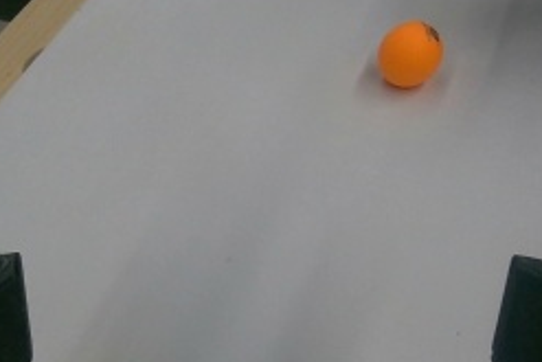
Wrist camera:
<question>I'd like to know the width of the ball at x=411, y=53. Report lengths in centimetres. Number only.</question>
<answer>3.8</answer>
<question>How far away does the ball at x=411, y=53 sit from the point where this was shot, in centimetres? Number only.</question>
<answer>29.7</answer>
